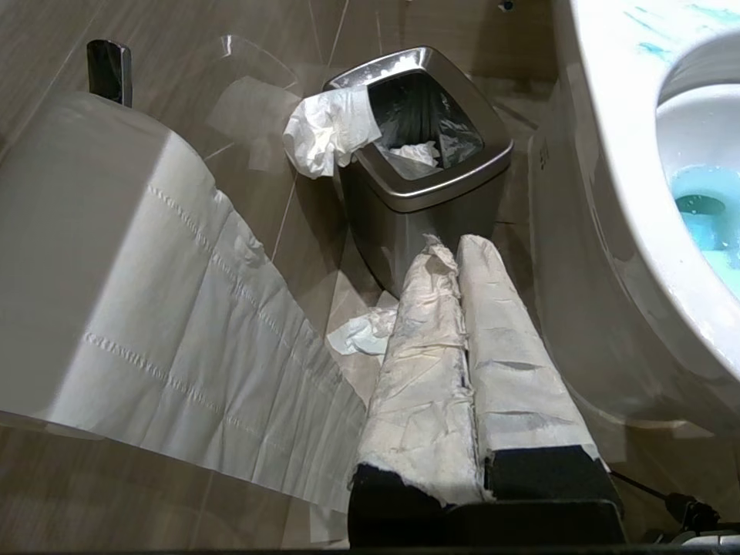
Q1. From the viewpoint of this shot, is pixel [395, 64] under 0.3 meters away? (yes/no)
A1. No.

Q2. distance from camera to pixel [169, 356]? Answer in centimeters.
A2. The depth is 19.5 centimeters.

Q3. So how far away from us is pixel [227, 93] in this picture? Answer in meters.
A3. Close to 0.425 meters.

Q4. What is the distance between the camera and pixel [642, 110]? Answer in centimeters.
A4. 42.4 centimeters.

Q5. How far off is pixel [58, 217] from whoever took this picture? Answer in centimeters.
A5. I'd say 16.2 centimeters.

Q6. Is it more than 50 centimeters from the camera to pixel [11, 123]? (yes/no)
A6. No.

